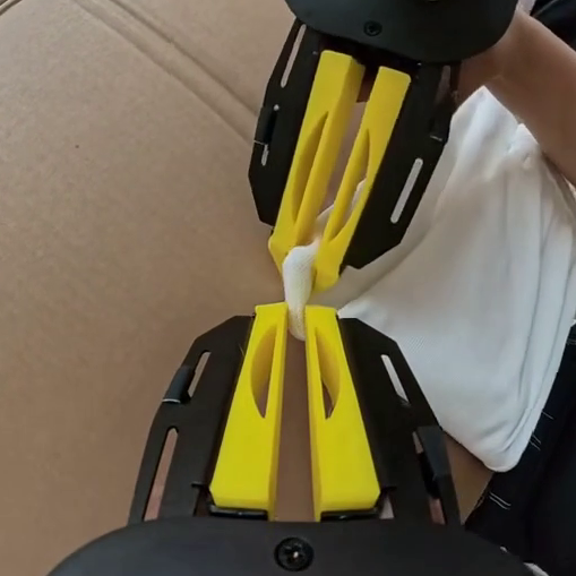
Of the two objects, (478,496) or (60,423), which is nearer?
(60,423)

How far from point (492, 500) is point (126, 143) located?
0.835 m

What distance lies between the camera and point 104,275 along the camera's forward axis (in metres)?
0.234

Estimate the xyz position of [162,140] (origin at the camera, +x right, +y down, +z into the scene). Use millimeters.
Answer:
(-109, -130, 251)

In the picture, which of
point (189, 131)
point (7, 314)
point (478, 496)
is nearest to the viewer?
point (7, 314)

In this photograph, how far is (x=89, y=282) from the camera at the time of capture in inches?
9.02

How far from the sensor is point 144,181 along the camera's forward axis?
246 mm

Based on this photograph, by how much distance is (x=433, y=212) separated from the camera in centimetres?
32.8

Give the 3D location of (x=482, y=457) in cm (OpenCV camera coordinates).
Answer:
(28.4, 24.1, 37.0)

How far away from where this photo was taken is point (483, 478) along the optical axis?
454 mm

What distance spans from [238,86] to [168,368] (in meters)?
0.271

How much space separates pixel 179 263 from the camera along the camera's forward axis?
10.13 inches

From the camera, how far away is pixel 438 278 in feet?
1.028

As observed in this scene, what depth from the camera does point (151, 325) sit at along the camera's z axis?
9.75 inches

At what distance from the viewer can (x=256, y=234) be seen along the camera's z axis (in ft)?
0.928

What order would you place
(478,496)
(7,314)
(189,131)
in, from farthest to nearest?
(478,496) → (189,131) → (7,314)

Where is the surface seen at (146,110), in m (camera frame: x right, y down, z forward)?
(-0.125, -0.160, 0.245)

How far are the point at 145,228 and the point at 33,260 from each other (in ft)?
0.327

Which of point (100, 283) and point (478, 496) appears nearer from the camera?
point (100, 283)

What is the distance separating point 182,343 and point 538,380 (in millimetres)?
462

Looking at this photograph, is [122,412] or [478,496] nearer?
[122,412]

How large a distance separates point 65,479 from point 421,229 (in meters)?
0.428

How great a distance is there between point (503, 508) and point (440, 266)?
0.567 m
